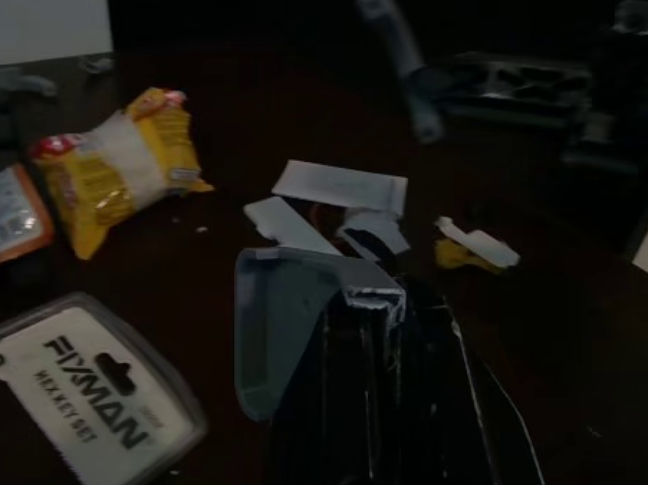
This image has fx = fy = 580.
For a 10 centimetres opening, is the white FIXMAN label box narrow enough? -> Yes.
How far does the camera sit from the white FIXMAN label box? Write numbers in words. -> Twenty-five centimetres.
